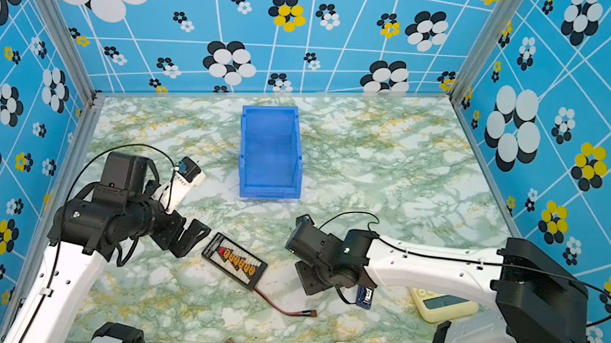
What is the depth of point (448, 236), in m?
0.923
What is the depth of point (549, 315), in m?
0.424
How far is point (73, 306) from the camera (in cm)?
45.2
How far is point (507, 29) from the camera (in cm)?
102.6
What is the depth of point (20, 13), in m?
0.917
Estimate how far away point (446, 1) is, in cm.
100.9
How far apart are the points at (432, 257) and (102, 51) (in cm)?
100.8
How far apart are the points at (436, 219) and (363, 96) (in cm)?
44.8
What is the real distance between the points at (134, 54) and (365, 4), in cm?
67.6
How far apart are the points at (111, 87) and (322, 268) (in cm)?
89.0
